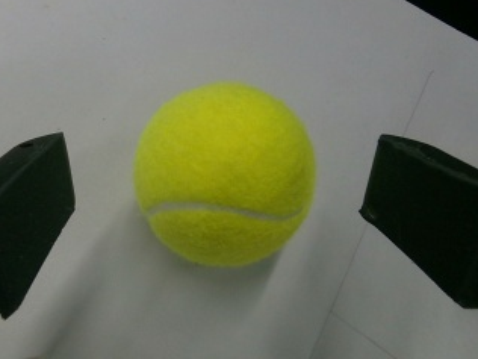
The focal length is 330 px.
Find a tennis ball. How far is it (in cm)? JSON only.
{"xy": [223, 165], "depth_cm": 9.1}
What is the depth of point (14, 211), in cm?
6.9
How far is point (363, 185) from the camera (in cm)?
17.6
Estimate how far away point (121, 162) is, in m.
0.153
